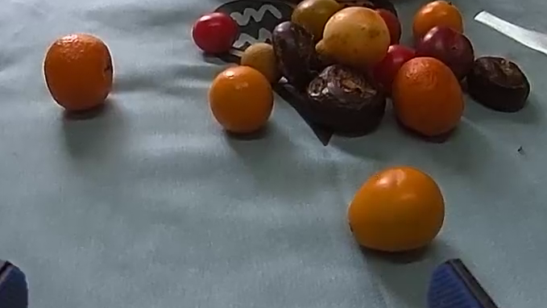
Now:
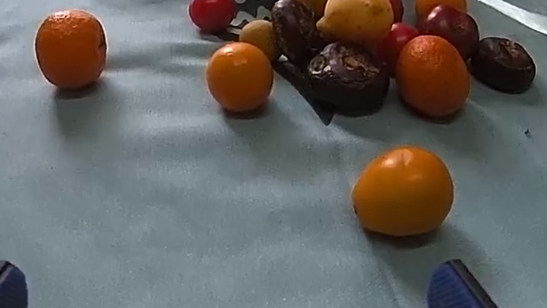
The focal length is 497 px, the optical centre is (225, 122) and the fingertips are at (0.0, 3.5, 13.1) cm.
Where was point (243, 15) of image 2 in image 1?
[245, 37]
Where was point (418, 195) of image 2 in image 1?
[410, 213]
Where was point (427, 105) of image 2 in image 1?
[422, 125]
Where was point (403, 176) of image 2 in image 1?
[395, 195]
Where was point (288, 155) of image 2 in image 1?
[287, 175]
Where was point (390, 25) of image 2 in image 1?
[386, 47]
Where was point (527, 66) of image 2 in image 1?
[521, 84]
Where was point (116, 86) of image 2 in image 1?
[122, 108]
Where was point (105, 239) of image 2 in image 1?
[111, 255]
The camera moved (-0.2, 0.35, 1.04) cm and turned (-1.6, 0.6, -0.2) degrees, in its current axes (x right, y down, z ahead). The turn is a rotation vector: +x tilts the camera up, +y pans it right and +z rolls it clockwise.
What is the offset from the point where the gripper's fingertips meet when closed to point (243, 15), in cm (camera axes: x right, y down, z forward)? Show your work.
Match in image 1: (245, 37)
Lens distortion: small
With the camera's turn undone = (245, 37) rotated by (1.6, -0.6, 0.2) degrees = (240, 23)
Disparity in y = 23 - 15 = 8 px, too small to triangulate
Estimated depth ≈ 34.2 cm
Right of the camera = (x - centre x) × depth / focal length = (243 - 225) × 34.2 / 497 = 1.2 cm
Down from the camera = (y - centre y) × depth / focal length = (15 - 122) × 34.2 / 497 = -7.4 cm
From the fingertips = (right, down, depth) - fingertips = (1.2, -7.4, 34.2) - (0.0, 3.5, 13.1) = (1.2, -10.9, 21.1) cm
Would closing now pinch that exact spot? no
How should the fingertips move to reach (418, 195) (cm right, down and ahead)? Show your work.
Match in image 1: (410, 213)
Lens distortion: large, but it has little effect on this depth
With the camera's turn undone = (410, 213) rotated by (1.6, -0.6, 0.2) degrees = (403, 199)
Disparity in x = 403 - 418 = -15 px
Pixels from centre = 403 - 225 = 178 px
Depth = (focal length × move right - pixels from centre × move ahead) / disparity = (497 × (-0.2) - 178 × 1.04) / (-15) = (-99.4 - 185.12) / (-15) = -284.52 / (-15) = 19.0 cm
Right of the camera ≈ 7.8 cm
Down from the camera ≈ 2.9 cm
From the fingertips = (right, down, depth) - fingertips = (7.8, 2.9, 19.0) - (0.0, 3.5, 13.1) = (7.8, -0.6, 5.9) cm
Would closing now pinch that exact spot? no
